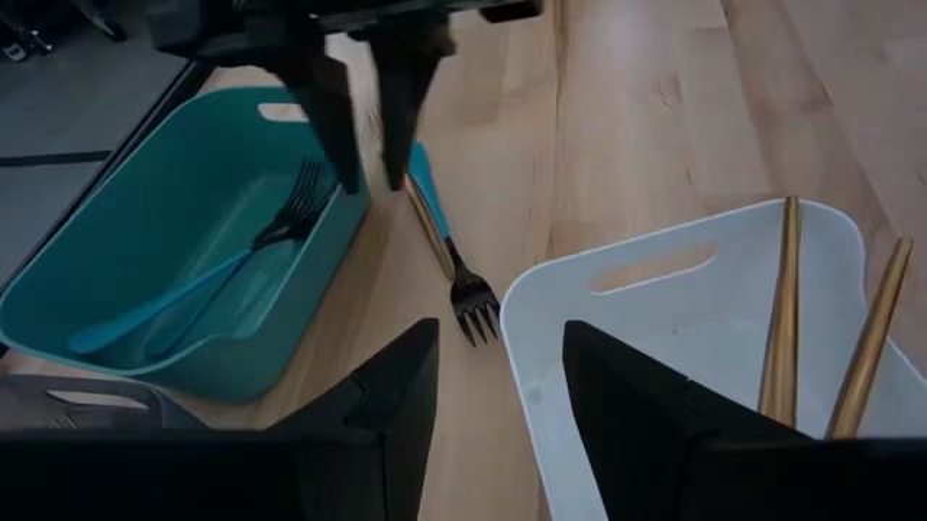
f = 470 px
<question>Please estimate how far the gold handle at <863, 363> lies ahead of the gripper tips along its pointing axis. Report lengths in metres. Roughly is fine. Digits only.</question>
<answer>0.05</answer>
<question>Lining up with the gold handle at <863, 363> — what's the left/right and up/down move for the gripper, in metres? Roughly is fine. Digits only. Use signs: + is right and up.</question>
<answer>(0.13, -0.04)</answer>
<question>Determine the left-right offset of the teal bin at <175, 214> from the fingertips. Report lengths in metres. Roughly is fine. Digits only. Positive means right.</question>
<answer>-0.22</answer>
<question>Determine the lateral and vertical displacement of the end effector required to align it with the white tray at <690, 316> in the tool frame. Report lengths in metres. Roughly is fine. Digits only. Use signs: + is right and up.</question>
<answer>(0.10, -0.05)</answer>
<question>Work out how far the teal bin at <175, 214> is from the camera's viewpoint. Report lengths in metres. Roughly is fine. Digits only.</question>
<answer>0.34</answer>
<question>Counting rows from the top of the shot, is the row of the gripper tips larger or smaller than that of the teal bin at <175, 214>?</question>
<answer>larger</answer>
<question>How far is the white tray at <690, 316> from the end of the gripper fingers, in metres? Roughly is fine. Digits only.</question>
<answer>0.16</answer>
